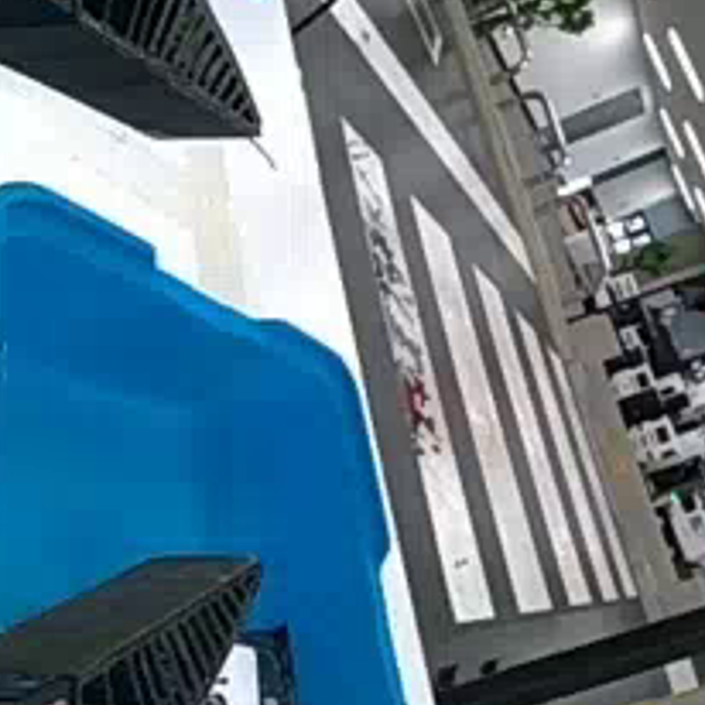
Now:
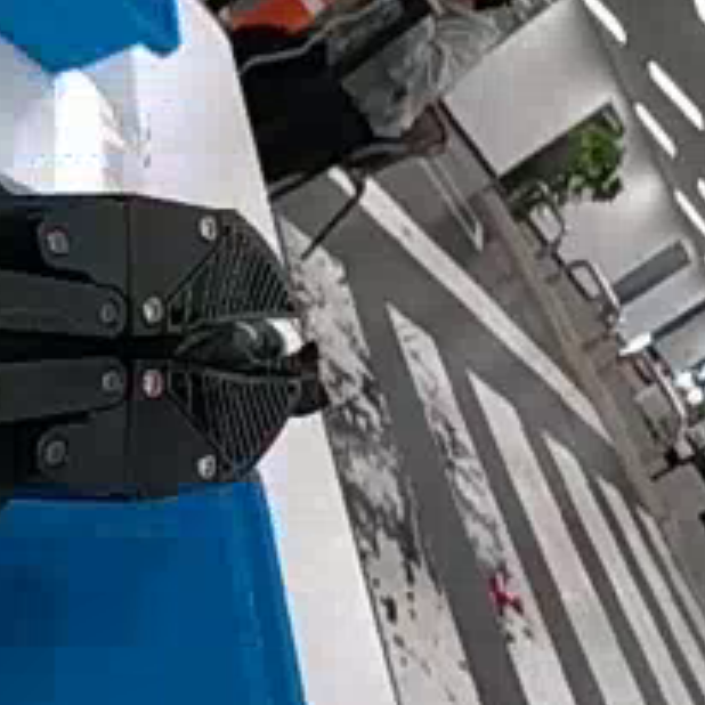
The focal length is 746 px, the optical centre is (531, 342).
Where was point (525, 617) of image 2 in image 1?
[434, 435]
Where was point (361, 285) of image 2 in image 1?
[318, 93]
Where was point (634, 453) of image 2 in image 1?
[555, 294]
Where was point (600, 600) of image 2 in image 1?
[501, 425]
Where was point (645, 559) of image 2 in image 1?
[547, 394]
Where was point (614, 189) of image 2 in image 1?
[584, 22]
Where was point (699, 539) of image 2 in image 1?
[599, 383]
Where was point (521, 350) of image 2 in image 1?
[462, 176]
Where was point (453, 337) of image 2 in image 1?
[398, 154]
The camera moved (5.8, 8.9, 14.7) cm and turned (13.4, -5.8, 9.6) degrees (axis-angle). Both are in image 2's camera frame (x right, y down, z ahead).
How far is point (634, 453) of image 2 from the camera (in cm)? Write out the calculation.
Same point in image 1: (555, 294)
Lens distortion: small
Corrected for the turn = (555, 294) rotated by (-13.4, 5.8, -9.6) degrees = (638, 460)
Parallax in y = 460 - 453 = 7 px, too small to triangulate
Depth ≈ 715.5 cm
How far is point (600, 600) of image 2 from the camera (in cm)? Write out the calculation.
Same point in image 1: (501, 425)
Lens distortion: small
Corrected for the turn = (501, 425) rotated by (-13.4, 5.8, -9.6) degrees = (607, 607)
Parallax in x = 607 - 600 = 7 px, too small to triangulate
Depth ≈ 374.4 cm
